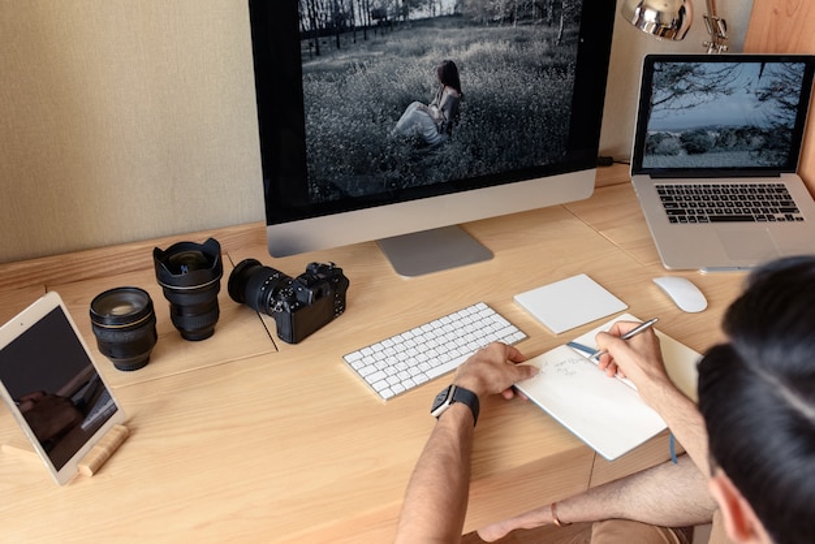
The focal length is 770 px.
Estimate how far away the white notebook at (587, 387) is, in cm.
105.2
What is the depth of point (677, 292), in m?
1.290
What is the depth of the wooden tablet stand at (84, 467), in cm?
93.8
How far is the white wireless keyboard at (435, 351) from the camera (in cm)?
114.2
